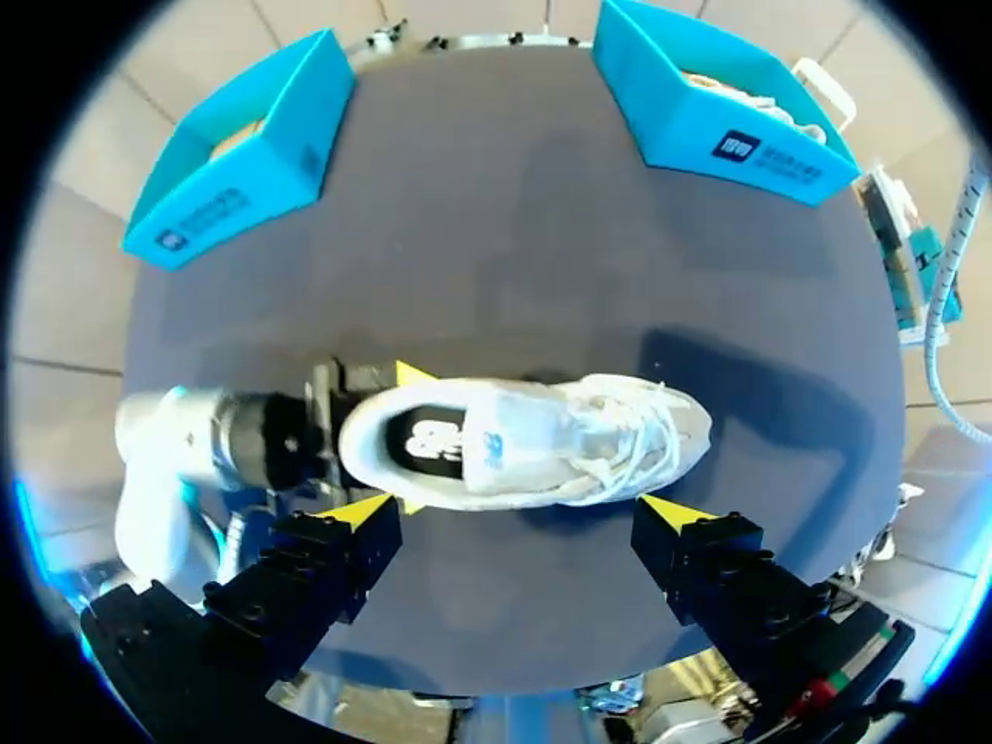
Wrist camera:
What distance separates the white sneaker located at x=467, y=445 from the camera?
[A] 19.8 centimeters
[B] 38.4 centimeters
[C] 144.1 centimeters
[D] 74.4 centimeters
A
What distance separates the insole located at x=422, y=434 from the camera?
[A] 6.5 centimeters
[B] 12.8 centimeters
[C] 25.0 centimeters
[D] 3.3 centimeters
C
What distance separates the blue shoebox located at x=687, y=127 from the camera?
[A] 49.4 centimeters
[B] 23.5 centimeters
B
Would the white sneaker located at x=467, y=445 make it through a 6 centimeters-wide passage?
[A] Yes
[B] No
B
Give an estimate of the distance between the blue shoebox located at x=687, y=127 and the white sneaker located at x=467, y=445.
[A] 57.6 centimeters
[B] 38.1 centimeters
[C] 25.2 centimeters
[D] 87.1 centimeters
B
